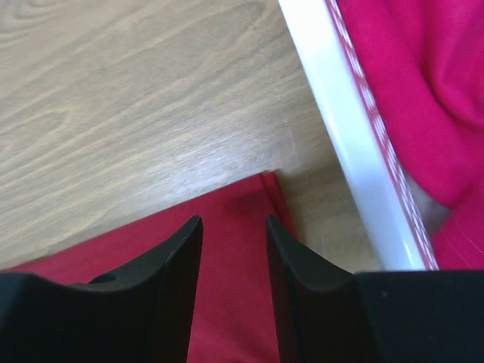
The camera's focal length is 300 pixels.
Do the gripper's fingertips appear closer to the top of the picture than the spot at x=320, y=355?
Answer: yes
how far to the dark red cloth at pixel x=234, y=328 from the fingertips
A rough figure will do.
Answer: ~3 in
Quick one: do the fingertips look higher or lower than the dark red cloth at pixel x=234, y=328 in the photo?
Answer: higher
